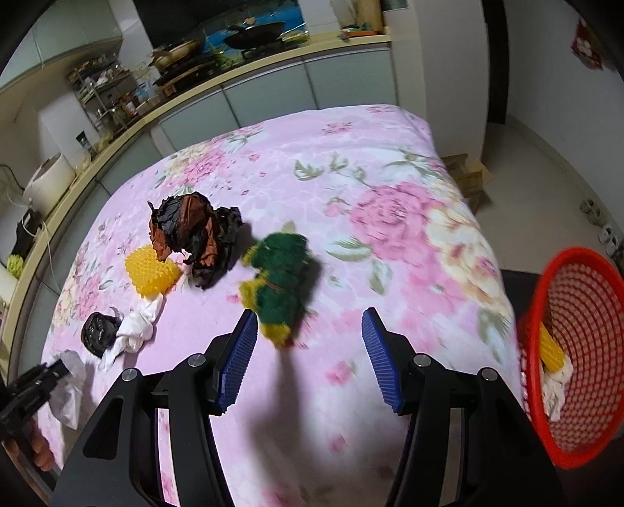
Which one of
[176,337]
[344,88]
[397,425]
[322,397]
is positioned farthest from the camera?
[344,88]

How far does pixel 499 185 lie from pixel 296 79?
1190 millimetres

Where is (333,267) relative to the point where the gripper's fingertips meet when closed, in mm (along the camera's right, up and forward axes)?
(15, 28, 37)

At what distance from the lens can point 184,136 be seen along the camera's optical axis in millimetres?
936

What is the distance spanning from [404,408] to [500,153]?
6.052 ft

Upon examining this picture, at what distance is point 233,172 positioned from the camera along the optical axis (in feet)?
0.947

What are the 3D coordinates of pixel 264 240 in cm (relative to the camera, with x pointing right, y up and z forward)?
(-2.8, 1.0, 14.9)

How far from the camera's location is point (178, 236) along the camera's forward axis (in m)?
0.166

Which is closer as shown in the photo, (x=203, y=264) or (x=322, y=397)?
(x=322, y=397)

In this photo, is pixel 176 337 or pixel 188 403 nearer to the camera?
pixel 188 403

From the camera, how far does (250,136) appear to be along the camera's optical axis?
1.121 ft

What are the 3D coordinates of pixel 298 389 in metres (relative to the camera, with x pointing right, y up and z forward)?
(-0.006, -0.077, 0.123)

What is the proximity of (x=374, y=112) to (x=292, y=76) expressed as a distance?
0.736 meters

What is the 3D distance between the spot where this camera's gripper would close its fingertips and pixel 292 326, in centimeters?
2.5

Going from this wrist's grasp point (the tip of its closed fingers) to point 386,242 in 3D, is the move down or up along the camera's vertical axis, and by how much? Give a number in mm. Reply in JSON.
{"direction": "up", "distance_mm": 46}

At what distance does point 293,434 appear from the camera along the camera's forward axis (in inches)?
4.18

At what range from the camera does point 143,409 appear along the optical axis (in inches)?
2.04

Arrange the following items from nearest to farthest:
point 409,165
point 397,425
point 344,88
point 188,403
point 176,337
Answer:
point 188,403
point 397,425
point 176,337
point 409,165
point 344,88

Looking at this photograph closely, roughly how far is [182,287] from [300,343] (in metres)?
0.125

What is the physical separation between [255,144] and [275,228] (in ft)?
0.610

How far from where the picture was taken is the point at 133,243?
0.887ft

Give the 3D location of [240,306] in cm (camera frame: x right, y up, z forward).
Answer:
(-5.0, -3.7, 16.8)

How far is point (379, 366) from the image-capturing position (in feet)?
0.286

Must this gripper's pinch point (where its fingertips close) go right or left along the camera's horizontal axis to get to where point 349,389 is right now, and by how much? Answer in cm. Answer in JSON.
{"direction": "right", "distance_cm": 2.1}

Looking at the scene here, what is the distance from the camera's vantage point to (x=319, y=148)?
0.265m

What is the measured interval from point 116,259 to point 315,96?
3.196 ft

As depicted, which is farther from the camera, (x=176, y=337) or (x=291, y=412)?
(x=176, y=337)
